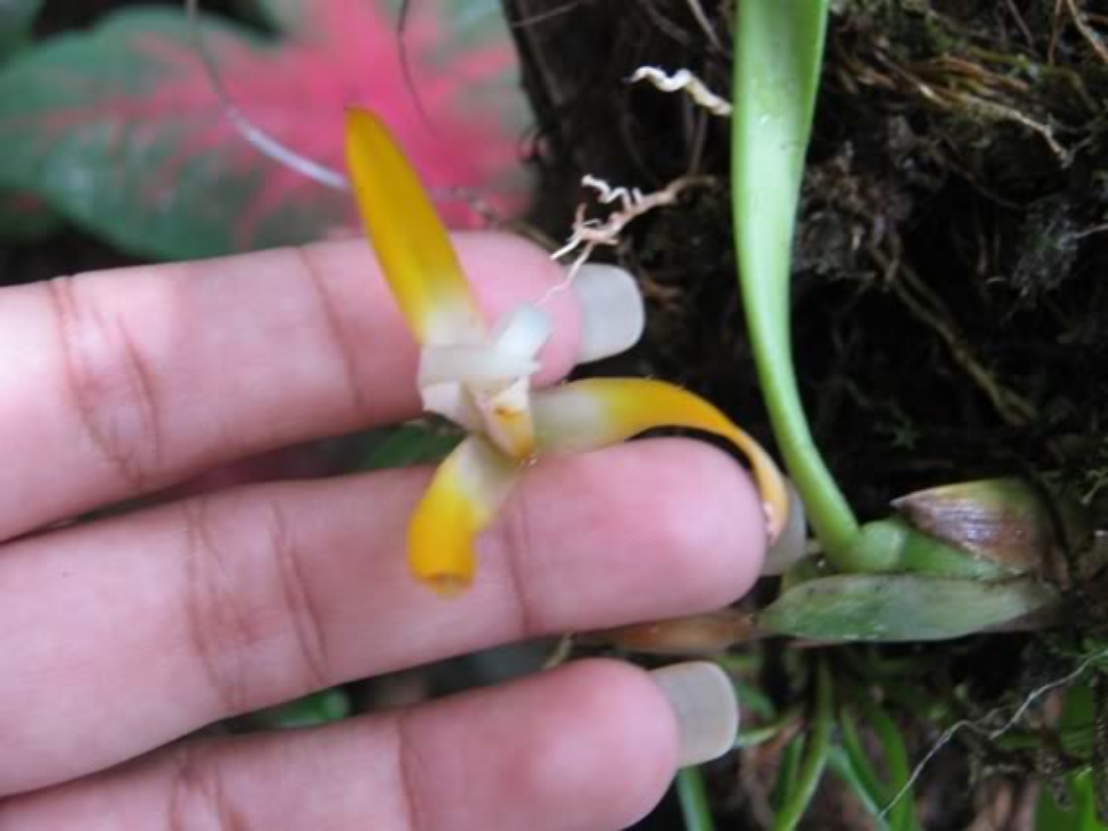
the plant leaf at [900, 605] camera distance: 14 cm
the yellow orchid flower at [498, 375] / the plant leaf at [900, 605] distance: 4 cm
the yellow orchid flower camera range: 13 cm
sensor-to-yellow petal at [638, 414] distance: 14 cm
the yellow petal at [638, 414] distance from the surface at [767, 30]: 3 cm
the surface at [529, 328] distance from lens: 13 cm
